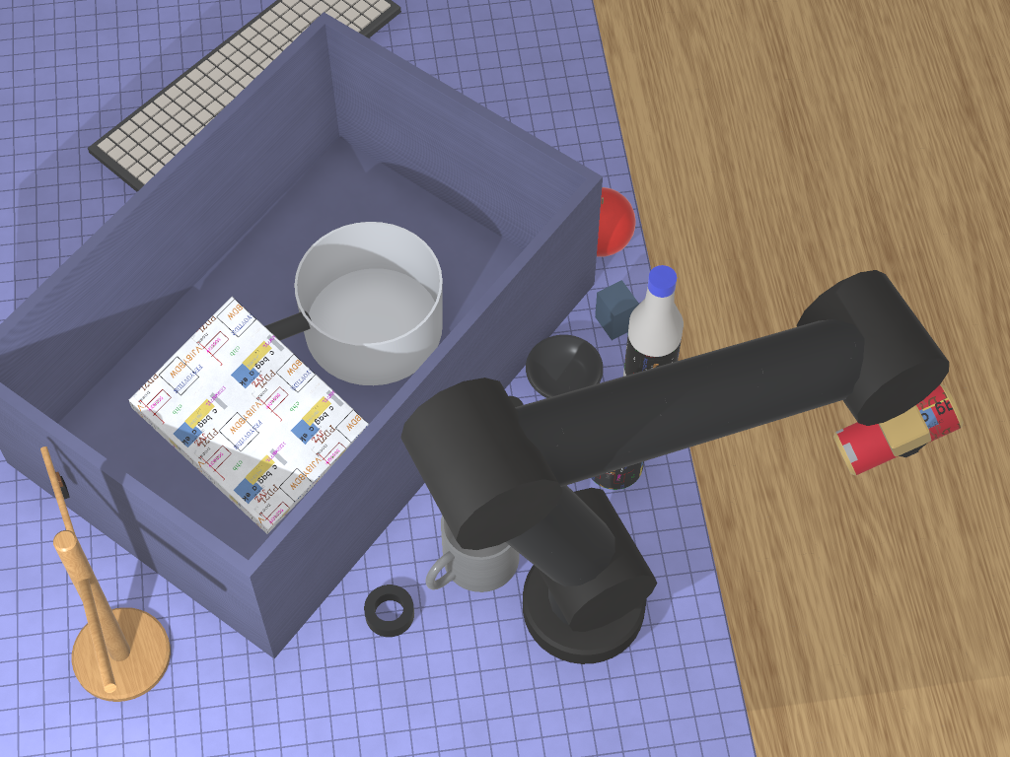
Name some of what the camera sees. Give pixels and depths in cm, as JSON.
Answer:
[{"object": "block", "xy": [614, 309], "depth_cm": 212.2}, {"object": "pot", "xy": [368, 303], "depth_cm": 218.3}]

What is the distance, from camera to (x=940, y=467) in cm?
297.9

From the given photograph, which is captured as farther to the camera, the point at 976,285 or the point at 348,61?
the point at 976,285

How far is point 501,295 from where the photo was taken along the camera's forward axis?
194.5 centimetres

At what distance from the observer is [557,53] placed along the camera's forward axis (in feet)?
7.823

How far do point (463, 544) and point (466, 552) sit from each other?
470mm

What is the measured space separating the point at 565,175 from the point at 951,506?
3.937 ft

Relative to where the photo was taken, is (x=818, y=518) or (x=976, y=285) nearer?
(x=818, y=518)

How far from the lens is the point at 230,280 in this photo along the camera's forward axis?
220.4 centimetres

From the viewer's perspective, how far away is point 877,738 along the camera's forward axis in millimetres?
2749

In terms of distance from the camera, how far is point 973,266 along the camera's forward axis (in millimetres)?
3176

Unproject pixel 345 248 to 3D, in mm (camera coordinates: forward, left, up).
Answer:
(2161, 189, 154)

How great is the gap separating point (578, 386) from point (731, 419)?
1.638ft

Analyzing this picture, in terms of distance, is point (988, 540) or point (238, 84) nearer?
point (238, 84)

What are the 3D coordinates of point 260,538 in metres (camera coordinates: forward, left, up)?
(2.032, 0.273, -0.179)

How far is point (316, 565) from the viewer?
1915 mm

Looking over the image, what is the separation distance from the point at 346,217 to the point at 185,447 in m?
0.445

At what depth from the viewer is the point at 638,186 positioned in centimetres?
326.1
